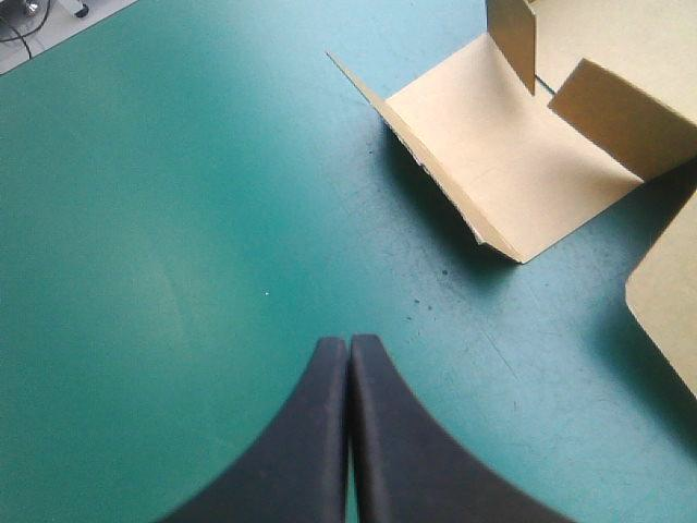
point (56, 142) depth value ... 54.7 centimeters
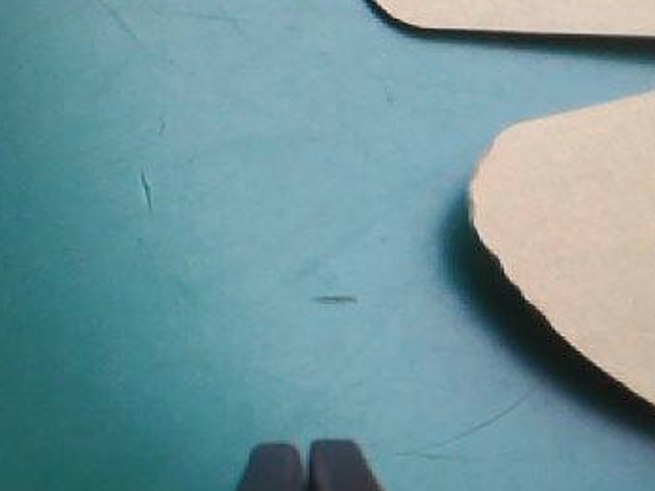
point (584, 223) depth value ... 22.0 centimeters
